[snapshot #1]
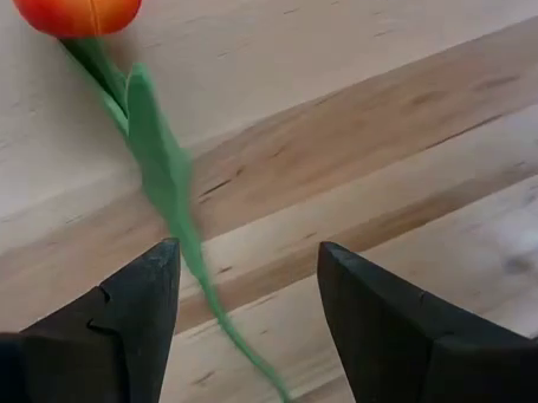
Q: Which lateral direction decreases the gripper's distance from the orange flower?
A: left
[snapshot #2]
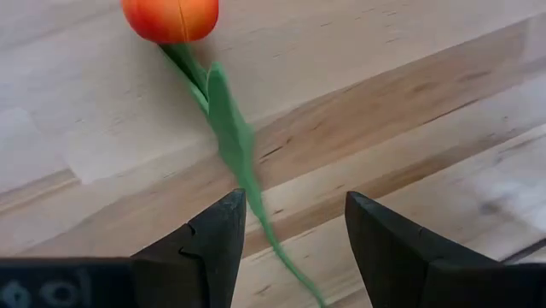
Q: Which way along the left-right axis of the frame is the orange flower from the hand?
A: left
